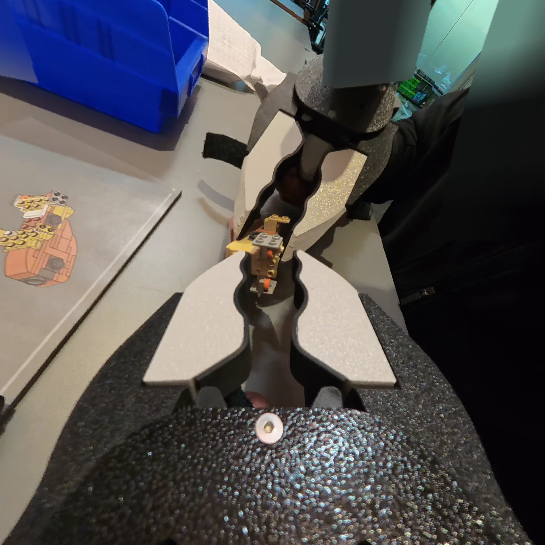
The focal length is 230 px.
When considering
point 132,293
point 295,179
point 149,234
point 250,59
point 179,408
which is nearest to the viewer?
point 179,408

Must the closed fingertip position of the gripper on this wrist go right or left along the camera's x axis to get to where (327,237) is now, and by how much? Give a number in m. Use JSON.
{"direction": "right", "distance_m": 0.069}

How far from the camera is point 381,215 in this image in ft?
1.27

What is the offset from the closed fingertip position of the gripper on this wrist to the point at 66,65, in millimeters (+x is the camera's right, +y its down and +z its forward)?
(-176, -167, 53)

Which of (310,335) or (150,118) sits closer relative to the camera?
(310,335)

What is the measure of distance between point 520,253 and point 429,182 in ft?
0.50

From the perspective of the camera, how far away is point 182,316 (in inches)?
3.22

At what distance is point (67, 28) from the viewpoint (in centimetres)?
17.6

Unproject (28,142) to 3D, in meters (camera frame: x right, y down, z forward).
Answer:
(-0.187, -0.099, 0.175)

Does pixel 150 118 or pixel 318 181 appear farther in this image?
pixel 150 118

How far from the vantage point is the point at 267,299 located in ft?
0.64

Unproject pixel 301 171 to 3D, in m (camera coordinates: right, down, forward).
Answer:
(0.025, -0.086, 0.196)

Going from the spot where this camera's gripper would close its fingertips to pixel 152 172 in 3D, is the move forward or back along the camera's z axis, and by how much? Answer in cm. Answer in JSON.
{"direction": "forward", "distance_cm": 7.4}

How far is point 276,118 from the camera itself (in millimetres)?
160

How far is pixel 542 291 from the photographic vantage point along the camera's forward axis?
6.72 inches

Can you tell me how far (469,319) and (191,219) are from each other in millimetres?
265

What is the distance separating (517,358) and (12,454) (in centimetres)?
30.9

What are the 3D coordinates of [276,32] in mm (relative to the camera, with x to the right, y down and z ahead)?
(19, -1105, 1052)

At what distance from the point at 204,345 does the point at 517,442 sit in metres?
0.25

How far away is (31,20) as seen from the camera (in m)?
0.17

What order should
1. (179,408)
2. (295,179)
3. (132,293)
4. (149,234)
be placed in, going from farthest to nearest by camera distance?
(295,179)
(149,234)
(132,293)
(179,408)

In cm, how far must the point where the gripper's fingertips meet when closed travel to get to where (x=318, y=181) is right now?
6.1

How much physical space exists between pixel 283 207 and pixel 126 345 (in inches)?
9.26

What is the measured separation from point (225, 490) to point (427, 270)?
0.925 feet

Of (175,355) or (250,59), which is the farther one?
(250,59)

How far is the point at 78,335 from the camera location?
0.13 meters

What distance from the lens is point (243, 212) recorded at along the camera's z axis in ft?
0.49
